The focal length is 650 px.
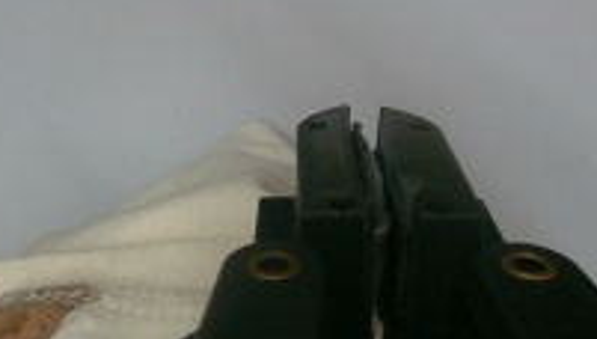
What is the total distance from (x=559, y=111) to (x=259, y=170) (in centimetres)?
10.1

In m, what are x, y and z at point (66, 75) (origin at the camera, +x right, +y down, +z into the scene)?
(-0.080, -0.033, 0.222)

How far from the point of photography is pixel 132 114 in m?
0.215

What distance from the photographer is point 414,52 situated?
0.735 feet

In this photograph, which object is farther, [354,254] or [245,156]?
[245,156]

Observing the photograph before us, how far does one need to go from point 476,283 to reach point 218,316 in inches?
1.11

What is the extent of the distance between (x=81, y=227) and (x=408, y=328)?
141 mm

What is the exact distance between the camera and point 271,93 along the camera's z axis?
217mm

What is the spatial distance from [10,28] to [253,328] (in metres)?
0.206

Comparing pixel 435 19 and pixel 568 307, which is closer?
pixel 568 307

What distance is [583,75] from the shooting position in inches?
8.61

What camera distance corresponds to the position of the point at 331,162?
0.297ft

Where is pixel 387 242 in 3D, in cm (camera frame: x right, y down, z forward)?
(1.2, 1.0, 8.8)

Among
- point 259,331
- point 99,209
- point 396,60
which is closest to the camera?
point 259,331

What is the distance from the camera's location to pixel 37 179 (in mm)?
205

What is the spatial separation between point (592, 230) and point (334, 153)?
13.5 cm

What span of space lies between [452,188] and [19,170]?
16.5cm

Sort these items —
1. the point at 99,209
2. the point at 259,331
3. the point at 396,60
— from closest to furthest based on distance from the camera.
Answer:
the point at 259,331
the point at 99,209
the point at 396,60

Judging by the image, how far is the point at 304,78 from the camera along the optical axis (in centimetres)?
22.0

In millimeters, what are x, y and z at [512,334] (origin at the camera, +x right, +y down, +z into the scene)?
(21, 16, 63)

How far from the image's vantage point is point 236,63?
0.223 metres

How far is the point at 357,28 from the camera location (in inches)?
8.99
